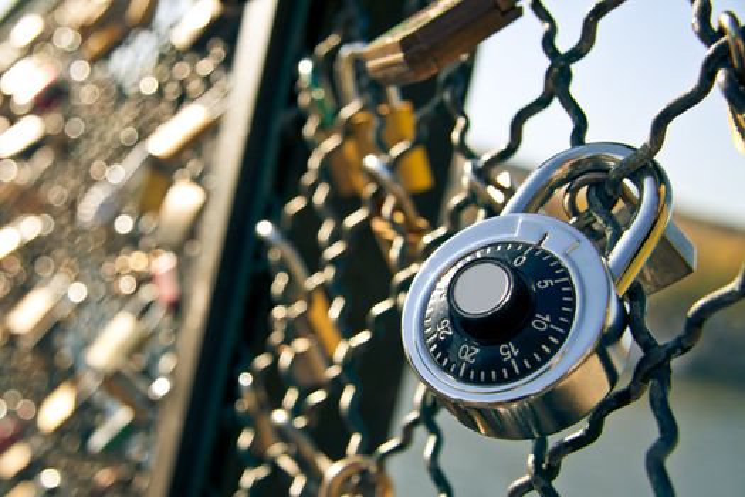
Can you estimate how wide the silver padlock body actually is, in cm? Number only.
5.0

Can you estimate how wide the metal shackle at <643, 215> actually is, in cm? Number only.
3.2

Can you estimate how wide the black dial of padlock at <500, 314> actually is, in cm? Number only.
3.6

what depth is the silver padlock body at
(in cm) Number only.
33.8

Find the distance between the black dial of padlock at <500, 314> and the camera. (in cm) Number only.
34.0

